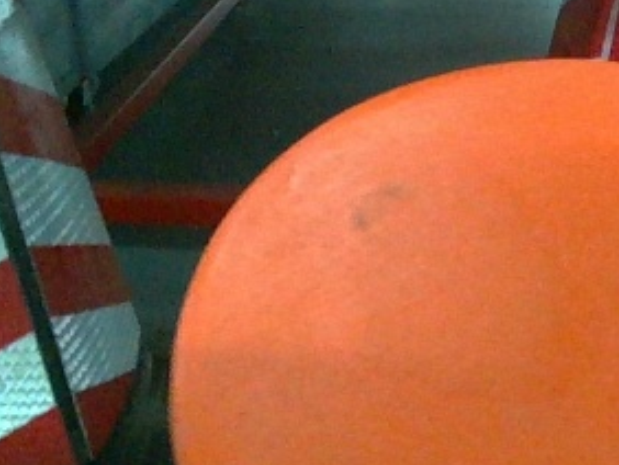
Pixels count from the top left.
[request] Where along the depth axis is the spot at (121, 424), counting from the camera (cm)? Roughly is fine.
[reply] 83 centimetres.
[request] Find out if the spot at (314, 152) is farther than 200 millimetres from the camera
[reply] No.
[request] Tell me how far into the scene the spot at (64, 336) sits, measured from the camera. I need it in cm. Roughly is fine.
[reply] 73 centimetres.
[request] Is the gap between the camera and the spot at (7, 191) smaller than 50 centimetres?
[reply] No.
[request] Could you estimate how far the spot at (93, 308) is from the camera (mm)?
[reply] 785 millimetres.
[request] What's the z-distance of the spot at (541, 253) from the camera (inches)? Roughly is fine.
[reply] 3 inches.
